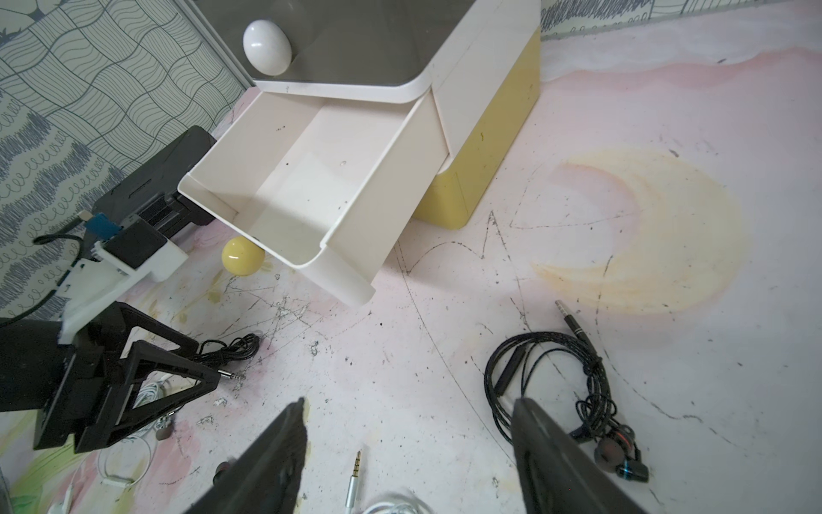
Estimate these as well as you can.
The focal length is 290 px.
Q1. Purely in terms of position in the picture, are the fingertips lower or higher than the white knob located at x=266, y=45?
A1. The fingertips are lower in the picture.

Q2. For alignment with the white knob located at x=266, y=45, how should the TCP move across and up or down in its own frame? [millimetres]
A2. To center the white knob located at x=266, y=45 on the tool axis, the gripper moves 90 millimetres left and 115 millimetres up.

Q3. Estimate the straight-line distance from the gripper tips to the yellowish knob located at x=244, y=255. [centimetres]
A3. It measures 17.2 centimetres.

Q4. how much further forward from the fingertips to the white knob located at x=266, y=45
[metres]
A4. Roughly 0.152 metres.

